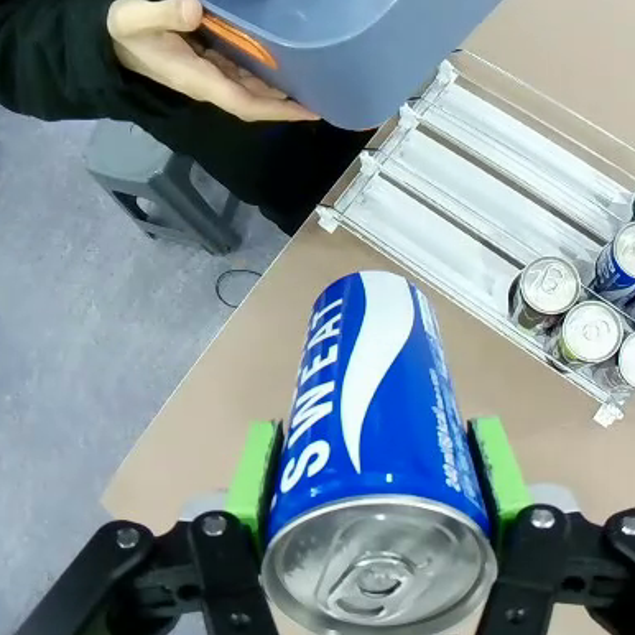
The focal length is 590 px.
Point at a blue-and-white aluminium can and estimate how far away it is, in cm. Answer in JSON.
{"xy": [379, 527], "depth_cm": 10.6}
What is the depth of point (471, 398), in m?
0.591
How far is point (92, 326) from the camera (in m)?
1.628
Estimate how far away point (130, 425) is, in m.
1.532
